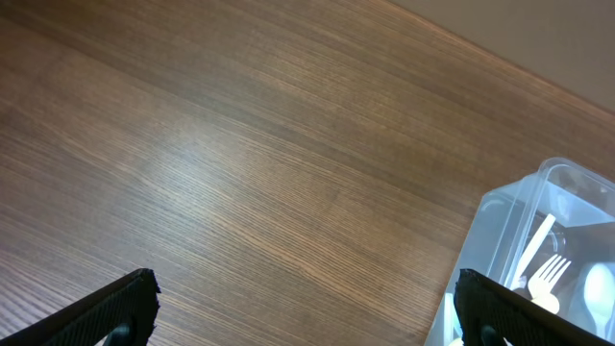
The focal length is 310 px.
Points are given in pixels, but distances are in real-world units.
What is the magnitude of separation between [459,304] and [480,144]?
349mm

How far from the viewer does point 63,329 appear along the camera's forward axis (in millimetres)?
60

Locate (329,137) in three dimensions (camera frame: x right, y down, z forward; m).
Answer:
(0.024, -0.043, 0.371)

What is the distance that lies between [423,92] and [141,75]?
347 mm

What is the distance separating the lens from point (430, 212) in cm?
36.0

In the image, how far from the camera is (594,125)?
0.411 meters

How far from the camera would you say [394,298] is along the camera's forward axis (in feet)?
1.088

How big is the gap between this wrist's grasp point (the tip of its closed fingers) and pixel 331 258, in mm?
249

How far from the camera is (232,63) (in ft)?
1.258

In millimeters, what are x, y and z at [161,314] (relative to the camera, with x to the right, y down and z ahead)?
(-145, 139, 306)

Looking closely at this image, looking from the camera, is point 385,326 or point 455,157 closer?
point 385,326

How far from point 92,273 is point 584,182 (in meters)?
0.484

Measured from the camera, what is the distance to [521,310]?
0.067m

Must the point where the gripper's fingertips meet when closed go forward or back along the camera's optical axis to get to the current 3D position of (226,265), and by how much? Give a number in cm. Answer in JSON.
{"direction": "forward", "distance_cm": 22.8}

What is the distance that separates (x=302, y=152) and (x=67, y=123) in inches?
10.42

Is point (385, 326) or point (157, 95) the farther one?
point (157, 95)

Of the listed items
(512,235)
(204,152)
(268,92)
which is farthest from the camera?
(268,92)

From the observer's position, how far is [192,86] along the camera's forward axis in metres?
0.371

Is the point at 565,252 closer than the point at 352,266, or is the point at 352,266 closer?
the point at 352,266

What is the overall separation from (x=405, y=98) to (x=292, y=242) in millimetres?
227

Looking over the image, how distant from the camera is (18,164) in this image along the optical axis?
0.329 m

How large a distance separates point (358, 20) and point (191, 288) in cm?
38.7

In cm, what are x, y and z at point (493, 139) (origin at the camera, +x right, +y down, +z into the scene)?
(23.3, -4.3, 39.2)

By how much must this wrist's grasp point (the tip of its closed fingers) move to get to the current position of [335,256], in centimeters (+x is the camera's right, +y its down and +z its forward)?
(3.0, 5.5, 24.2)

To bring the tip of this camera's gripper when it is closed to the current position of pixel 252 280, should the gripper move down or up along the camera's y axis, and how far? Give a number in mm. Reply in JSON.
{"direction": "down", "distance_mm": 76}

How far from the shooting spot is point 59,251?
31.2 cm

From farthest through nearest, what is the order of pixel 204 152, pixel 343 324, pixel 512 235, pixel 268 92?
pixel 268 92 → pixel 204 152 → pixel 343 324 → pixel 512 235
